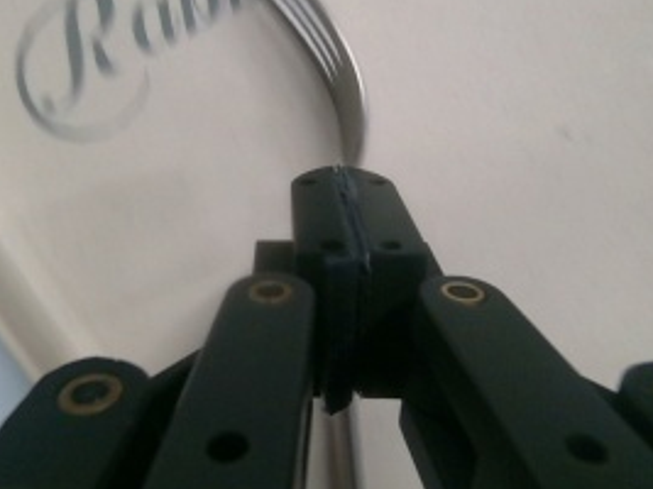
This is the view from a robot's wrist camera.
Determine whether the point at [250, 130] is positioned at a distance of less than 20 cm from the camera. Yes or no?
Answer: yes
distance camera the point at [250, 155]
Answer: approximately 13.2 cm
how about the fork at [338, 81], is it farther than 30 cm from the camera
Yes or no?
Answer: no
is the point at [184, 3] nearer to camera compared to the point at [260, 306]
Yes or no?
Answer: no
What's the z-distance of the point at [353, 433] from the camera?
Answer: approximately 13.2 cm
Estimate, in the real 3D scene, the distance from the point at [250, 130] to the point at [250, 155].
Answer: approximately 0.6 cm
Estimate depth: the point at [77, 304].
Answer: approximately 11.7 cm
